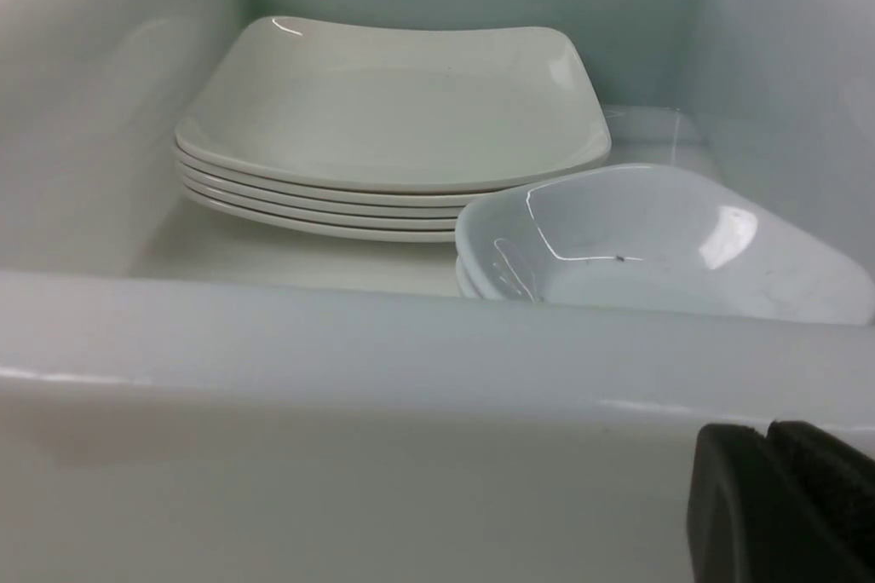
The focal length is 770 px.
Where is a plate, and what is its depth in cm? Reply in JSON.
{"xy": [340, 106], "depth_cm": 48.2}
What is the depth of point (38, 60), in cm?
32.9
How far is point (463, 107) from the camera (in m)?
0.488
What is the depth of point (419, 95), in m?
0.501
